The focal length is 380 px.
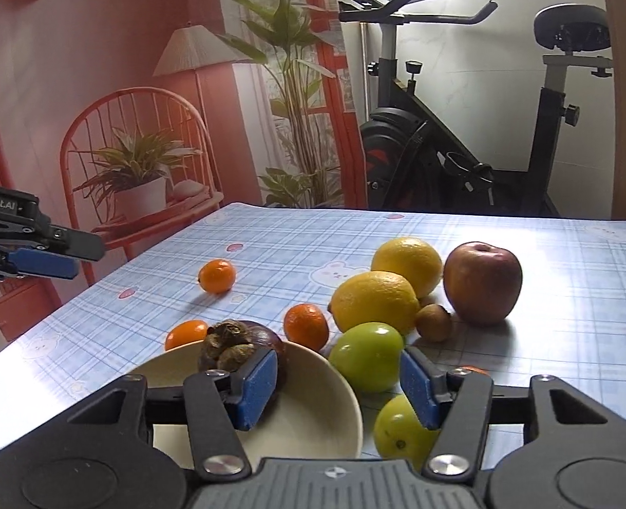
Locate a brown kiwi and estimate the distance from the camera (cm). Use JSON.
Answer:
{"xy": [434, 322], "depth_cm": 26.4}

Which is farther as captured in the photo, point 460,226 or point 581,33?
point 581,33

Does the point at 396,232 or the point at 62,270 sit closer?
the point at 62,270

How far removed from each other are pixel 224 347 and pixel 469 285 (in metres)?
0.175

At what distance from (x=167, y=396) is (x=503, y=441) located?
0.601ft

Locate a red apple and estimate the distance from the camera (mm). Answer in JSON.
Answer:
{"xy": [482, 280], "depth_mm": 255}

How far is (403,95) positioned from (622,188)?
0.820 m

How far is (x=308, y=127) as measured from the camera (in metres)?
1.121

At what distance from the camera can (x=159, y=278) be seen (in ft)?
1.586

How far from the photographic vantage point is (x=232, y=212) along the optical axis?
0.691 metres

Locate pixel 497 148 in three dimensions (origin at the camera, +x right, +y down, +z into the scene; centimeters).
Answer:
(64.3, -37.7, 120.5)

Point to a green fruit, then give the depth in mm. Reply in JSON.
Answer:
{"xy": [367, 355], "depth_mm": 228}

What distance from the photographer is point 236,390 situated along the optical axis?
9.3 cm

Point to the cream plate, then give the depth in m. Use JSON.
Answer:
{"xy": [317, 415], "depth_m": 0.223}

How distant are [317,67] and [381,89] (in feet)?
0.809

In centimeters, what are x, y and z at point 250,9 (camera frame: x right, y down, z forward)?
(-18.2, -69.0, 91.7)

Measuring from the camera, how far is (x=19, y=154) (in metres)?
0.695

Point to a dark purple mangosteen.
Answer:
[240,347]

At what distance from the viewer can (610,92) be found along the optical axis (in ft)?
2.585

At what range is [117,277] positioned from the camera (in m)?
0.522

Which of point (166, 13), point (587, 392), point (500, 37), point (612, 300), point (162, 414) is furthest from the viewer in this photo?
point (500, 37)

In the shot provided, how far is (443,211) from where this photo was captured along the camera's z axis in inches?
47.28
